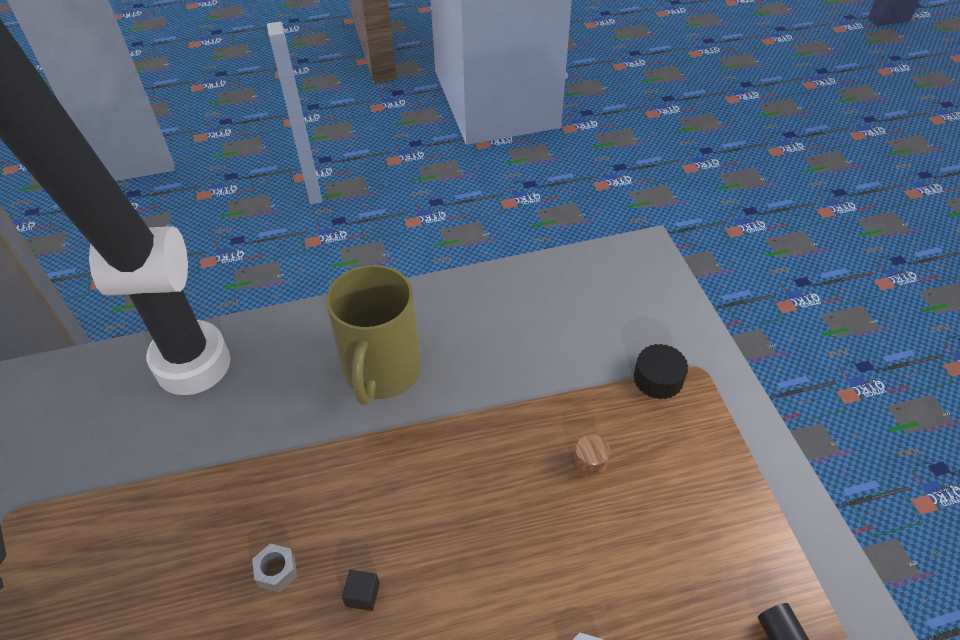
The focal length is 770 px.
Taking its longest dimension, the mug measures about 132 millimetres.
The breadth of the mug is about 76 millimetres.
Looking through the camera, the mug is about 700 millimetres away.
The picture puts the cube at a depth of 619 millimetres.
